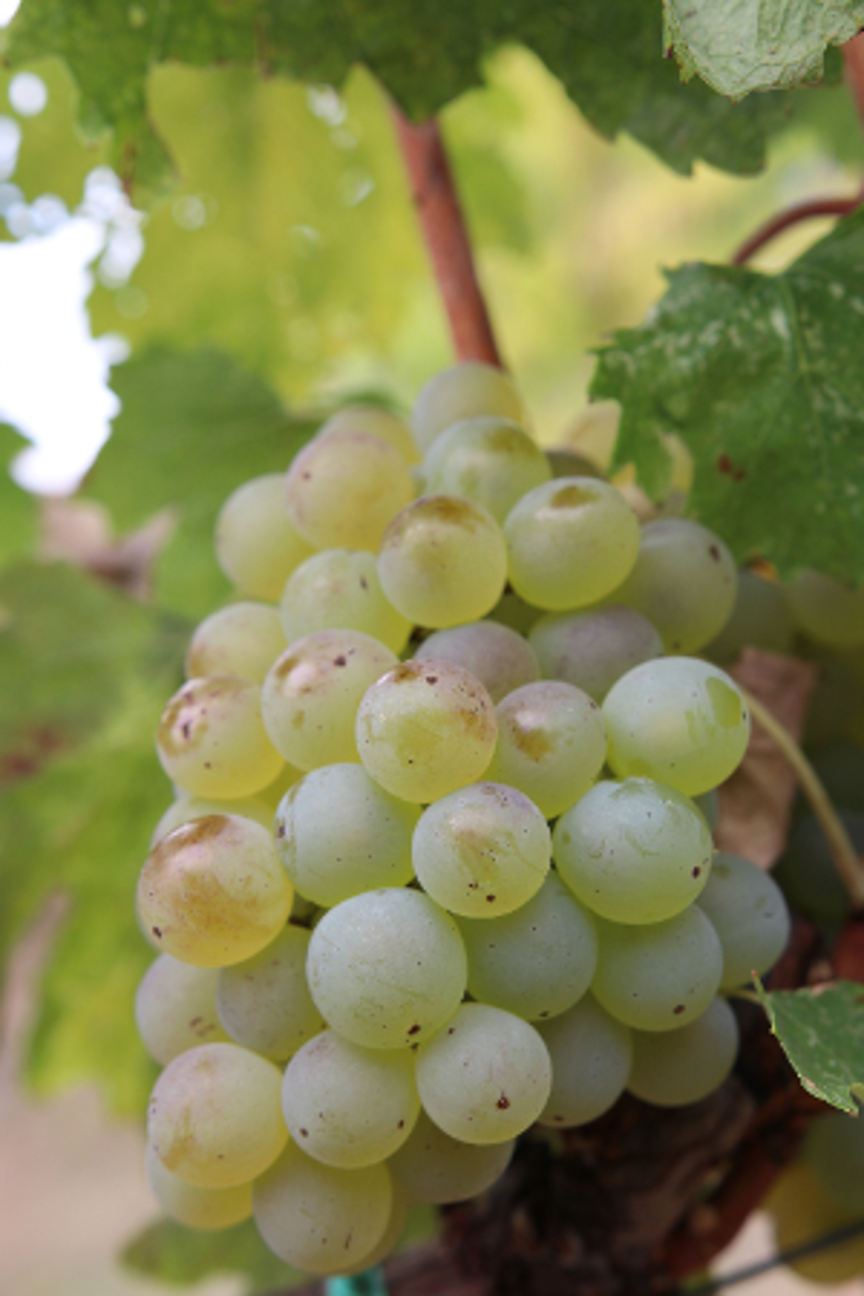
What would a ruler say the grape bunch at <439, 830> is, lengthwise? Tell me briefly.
Looks like 0.100 metres.
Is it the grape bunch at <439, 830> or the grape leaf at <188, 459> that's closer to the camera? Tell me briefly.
Looks like the grape bunch.
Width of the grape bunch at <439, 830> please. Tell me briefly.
Just about 0.070 metres.
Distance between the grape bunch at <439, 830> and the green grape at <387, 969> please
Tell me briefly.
Best guess: 0.015 metres.
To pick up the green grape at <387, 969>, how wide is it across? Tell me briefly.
roughly 0.017 metres
